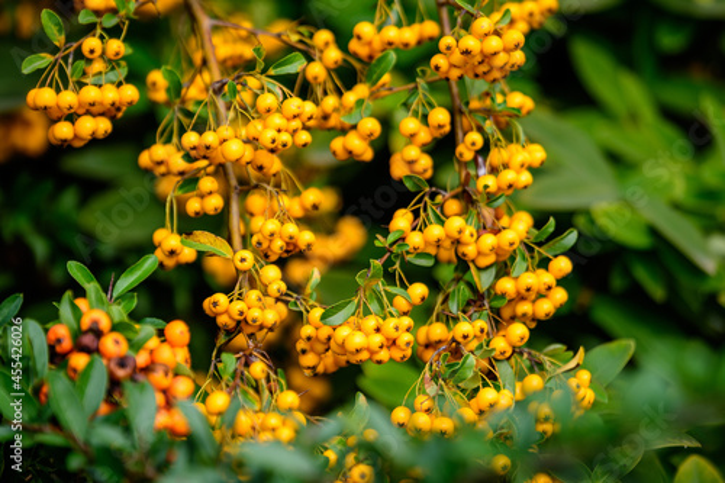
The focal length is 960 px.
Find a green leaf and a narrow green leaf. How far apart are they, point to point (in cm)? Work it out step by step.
Green leaf: pixel (599, 73), depth: about 50.6 cm
Narrow green leaf: pixel (679, 232), depth: about 42.6 cm
Difference in the image plane: about 8.6 cm
Depth difference = 50.6 - 42.6 = 8.0 cm
Total distance = sqrt(difference in the image plane^2 + depth difference^2) = sqrt(8.6^2 + 8.0^2) = 11.7 cm
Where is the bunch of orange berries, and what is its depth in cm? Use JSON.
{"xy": [126, 363], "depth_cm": 31.2}
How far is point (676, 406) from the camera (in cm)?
28.4
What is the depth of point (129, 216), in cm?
49.9
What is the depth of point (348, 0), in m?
0.472
